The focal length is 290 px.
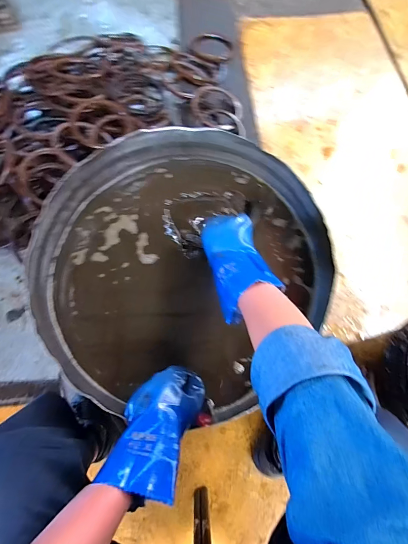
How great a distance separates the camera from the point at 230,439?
754 millimetres

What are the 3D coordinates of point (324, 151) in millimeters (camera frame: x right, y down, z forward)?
(438, -436, 1044)

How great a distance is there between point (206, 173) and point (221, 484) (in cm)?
76.9

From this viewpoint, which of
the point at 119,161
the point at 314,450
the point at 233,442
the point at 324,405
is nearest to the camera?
the point at 314,450

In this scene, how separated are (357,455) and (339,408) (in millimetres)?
33

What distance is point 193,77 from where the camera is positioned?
111.0 cm

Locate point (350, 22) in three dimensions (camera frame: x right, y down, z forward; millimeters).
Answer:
(635, -1080, 1246)

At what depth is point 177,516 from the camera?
710mm

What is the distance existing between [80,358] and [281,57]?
1375 millimetres

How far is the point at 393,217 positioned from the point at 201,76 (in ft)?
2.87

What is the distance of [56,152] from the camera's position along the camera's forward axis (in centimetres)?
84.9

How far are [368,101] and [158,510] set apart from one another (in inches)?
58.01

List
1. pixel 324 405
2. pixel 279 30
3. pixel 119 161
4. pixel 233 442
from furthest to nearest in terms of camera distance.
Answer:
pixel 279 30
pixel 233 442
pixel 119 161
pixel 324 405

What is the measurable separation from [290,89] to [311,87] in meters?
0.08

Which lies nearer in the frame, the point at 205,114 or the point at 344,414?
the point at 344,414

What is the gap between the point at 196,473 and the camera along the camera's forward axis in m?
0.73

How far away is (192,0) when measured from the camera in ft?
4.26

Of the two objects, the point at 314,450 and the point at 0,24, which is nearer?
the point at 314,450

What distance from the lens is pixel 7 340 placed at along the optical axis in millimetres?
791

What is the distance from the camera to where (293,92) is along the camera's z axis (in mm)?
1135

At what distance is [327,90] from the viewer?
1124 millimetres

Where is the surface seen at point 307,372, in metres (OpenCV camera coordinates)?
(0.092, 0.088, 0.255)

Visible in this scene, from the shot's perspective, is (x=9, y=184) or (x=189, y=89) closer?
(x=9, y=184)
